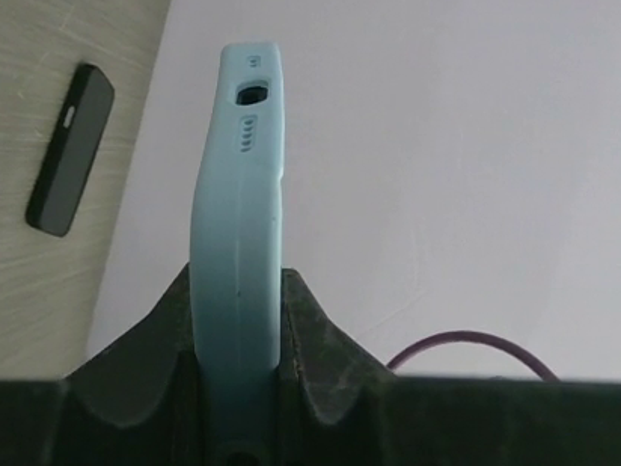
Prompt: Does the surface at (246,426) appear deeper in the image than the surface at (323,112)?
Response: No

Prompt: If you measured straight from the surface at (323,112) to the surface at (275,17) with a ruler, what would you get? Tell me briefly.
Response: roughly 125 mm

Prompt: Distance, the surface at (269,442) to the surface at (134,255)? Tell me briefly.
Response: Estimated: 715 mm.

